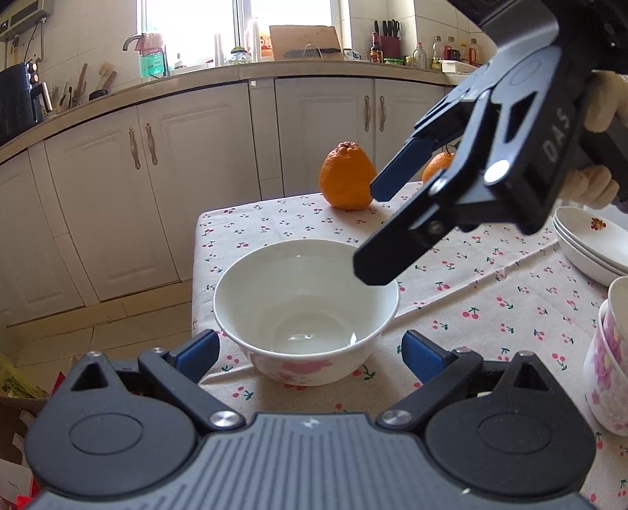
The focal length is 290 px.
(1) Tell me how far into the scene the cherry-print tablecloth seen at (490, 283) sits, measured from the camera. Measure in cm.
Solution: 25.0 cm or so.
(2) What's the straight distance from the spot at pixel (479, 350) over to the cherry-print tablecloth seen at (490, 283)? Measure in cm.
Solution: It's about 9.5 cm.
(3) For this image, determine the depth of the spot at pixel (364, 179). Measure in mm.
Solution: Around 375 mm.
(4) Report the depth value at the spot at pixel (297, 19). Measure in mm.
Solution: That's 1167 mm.
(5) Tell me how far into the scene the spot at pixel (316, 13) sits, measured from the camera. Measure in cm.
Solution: 117.7 cm or so.
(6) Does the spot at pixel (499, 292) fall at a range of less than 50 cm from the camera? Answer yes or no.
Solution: Yes.
